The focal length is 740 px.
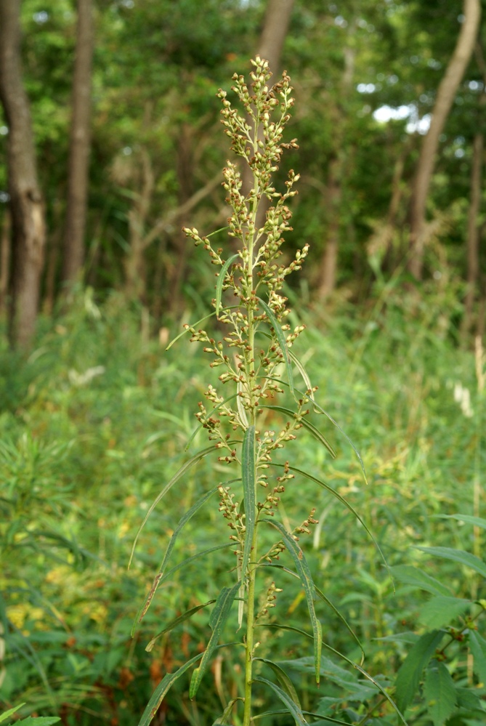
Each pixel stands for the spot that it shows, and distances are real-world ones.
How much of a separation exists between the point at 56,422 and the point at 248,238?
3.36 metres

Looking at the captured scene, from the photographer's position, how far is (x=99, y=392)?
5.39m

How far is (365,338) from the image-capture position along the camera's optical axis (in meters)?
4.98

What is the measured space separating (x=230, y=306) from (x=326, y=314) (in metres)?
5.58

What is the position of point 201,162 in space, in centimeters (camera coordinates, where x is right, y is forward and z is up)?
(-149, 2681, 722)

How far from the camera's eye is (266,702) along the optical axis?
2.41 meters

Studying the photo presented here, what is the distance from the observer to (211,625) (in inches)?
42.7

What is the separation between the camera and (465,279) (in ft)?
83.6

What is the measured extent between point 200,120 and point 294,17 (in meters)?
3.27

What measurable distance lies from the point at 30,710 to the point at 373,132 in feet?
85.0

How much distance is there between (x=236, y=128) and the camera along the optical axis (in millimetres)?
1163

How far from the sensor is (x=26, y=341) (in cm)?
892

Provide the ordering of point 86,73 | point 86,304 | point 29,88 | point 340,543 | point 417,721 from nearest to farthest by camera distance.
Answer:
point 417,721, point 340,543, point 86,304, point 86,73, point 29,88

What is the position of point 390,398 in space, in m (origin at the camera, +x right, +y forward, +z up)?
(0.85, 4.31, -0.21)

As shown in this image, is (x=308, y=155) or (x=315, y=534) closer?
(x=315, y=534)

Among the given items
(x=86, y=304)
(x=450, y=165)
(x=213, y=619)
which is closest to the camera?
(x=213, y=619)

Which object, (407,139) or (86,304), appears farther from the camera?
(407,139)

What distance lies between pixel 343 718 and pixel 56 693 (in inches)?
41.8

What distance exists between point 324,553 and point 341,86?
68.2 ft

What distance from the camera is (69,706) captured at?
240 cm

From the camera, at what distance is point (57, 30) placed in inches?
1024

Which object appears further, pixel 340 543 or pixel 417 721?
pixel 340 543

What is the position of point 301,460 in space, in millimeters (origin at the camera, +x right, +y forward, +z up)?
(255, 3268, -427)
